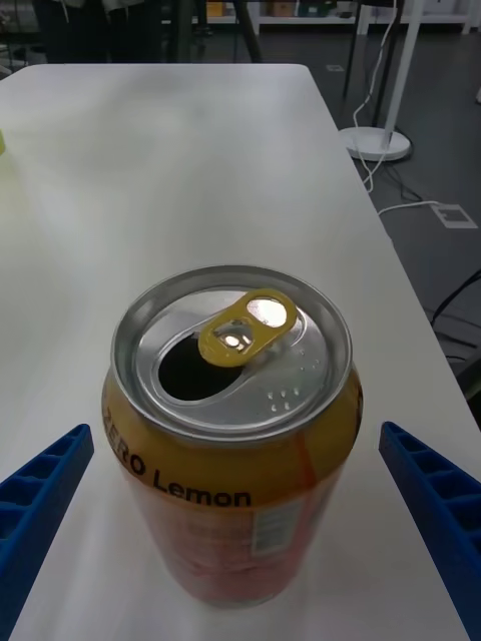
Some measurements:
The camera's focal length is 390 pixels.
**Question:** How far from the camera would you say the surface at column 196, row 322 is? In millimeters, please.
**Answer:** 99 millimeters

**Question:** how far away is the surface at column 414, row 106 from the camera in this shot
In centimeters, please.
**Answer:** 306.2 centimeters

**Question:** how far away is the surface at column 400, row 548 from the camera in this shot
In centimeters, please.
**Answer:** 17.2 centimeters

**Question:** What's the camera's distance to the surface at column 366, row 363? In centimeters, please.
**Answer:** 24.8 centimeters

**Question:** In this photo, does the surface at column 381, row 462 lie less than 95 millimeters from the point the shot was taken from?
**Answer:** No

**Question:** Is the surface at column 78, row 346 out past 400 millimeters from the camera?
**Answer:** No

